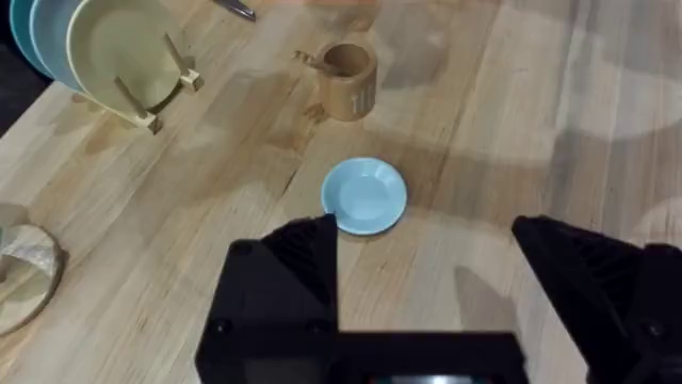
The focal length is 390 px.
Question: Need to know if the point at <72, 51> is further from the camera than the point at <656, 43>.
Answer: no

Question: Between the point at <158, 70> and the point at <659, 257>, what's closest to the camera? Use a full sentence.
Answer: Of the point at <158, 70> and the point at <659, 257>, the shallower in depth is the point at <659, 257>.

Question: Assess if the point at <404, 127> is at a larger distance from the camera than the point at <225, 300>.
Answer: yes

Question: depth of the point at <255, 256>
Use a full sentence.
Answer: Relative to the camera, the point at <255, 256> sits at a depth of 134 millimeters.

